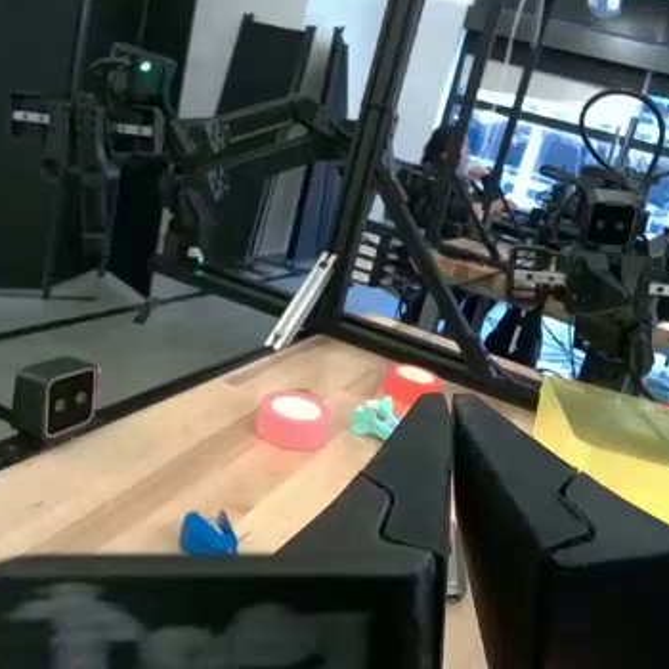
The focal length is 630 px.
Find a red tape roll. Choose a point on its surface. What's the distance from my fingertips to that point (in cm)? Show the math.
Where the fingertips would meet: at (463, 427), depth ≈ 10.9 cm
Red tape roll: at (295, 413), depth ≈ 52.8 cm
Forward = object depth − fingertip depth = 52.8 − 10.9 = 41.9 cm
Right of the fingertips ≈ -10.2 cm
Down from the fingertips ≈ 5.9 cm
Total distance = √(forward² + right² + down²) = √(41.9² + (-10.2)² + 5.9²) = 43.5 cm
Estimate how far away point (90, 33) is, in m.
2.870
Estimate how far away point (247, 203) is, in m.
4.049
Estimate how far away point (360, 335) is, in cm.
82.4
